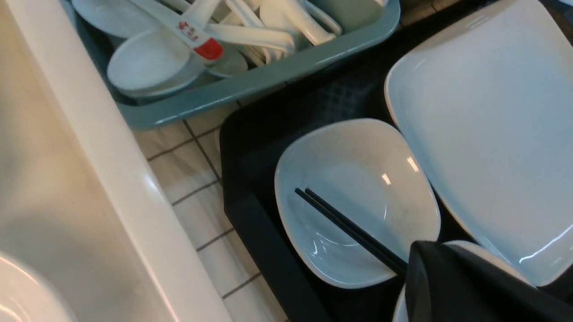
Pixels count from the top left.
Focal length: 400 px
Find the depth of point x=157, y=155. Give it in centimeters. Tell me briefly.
Point x=157, y=155 sits 30.7 centimetres from the camera.

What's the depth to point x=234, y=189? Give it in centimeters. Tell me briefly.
The distance between the lens and point x=234, y=189 is 29.2 centimetres.

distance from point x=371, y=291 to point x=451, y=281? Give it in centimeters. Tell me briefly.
Point x=371, y=291 and point x=451, y=281 sit about 24.4 centimetres from each other.

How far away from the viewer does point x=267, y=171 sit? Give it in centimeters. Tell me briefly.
Judging by eye, point x=267, y=171 is 32.4 centimetres from the camera.

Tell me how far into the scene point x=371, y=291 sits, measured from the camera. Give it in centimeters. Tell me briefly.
The distance between the lens and point x=371, y=291 is 32.1 centimetres.

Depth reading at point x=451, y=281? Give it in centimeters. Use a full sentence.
The distance between the camera and point x=451, y=281 comes out to 9.1 centimetres.

